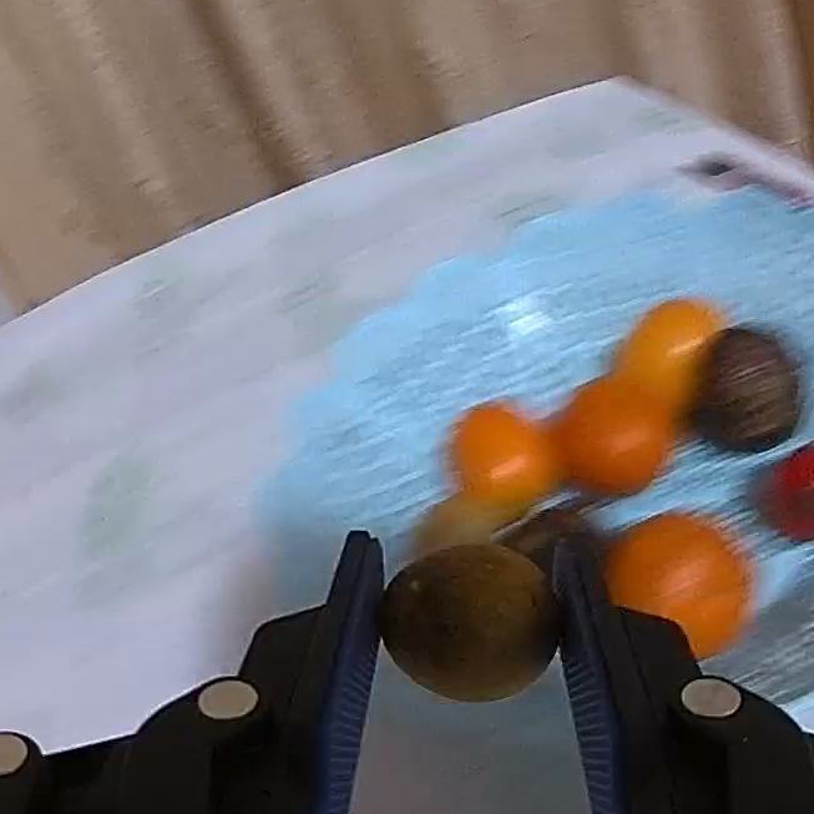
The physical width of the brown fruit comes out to 0.026 m.
